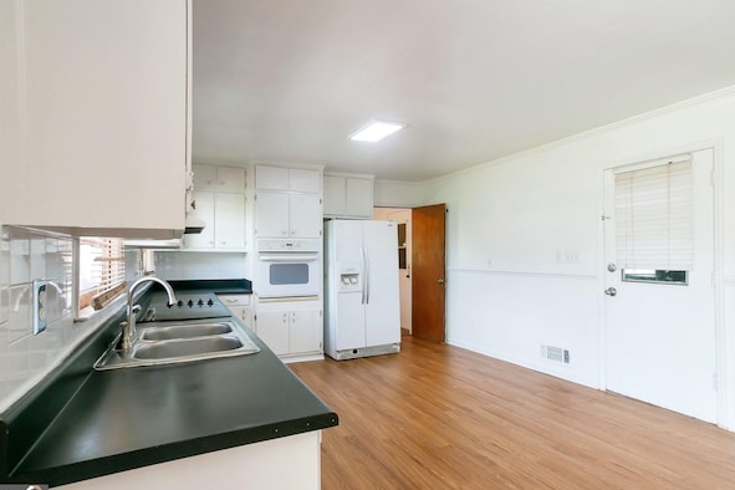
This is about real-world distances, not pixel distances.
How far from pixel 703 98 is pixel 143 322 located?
14.2 feet

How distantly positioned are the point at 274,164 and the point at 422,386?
3113 mm

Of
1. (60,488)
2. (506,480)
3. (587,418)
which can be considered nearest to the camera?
(60,488)

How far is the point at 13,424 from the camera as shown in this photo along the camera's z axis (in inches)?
29.0

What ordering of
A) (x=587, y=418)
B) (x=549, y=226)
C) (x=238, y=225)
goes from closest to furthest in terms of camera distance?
1. (x=587, y=418)
2. (x=549, y=226)
3. (x=238, y=225)

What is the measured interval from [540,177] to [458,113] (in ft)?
5.31

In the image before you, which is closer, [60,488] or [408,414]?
[60,488]

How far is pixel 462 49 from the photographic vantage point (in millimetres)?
2145

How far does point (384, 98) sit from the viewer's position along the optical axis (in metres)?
2.83

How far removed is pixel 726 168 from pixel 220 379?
11.9 ft

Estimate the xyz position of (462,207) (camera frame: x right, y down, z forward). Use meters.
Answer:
(1.35, -0.54, 5.34)

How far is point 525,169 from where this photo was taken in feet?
14.3

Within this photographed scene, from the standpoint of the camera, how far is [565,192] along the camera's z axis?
3.92 metres

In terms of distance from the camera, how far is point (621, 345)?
133 inches

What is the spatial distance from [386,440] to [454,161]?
341 cm

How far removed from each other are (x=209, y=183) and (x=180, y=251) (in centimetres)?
94

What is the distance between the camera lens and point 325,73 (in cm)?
244

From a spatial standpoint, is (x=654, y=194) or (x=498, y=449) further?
(x=654, y=194)

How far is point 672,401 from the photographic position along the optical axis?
3051 millimetres

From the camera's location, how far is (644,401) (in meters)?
3.22

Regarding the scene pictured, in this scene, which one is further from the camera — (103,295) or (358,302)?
(358,302)

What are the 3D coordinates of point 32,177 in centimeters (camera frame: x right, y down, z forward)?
(-70, -14, 78)

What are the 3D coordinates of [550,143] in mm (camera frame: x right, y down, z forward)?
(1971, -1093, 4036)
